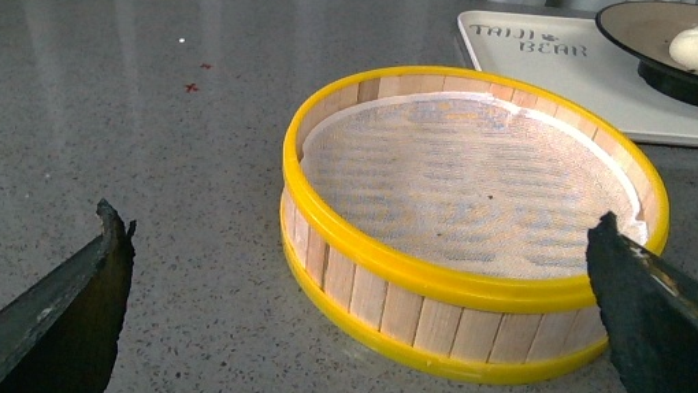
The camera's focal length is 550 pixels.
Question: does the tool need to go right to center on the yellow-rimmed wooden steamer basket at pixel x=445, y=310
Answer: Yes

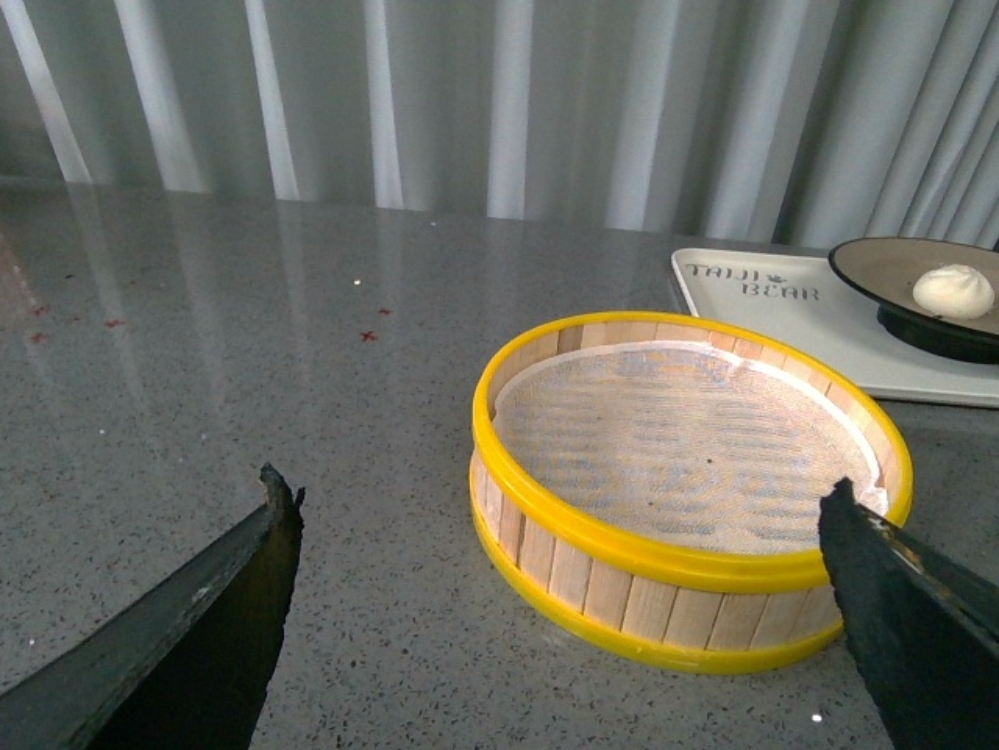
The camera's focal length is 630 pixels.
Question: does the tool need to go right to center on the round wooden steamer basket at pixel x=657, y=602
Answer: Yes

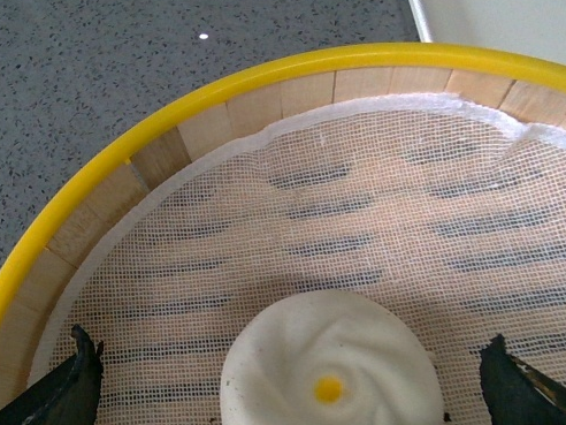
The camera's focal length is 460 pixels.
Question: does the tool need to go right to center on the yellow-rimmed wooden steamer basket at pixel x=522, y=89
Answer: Yes

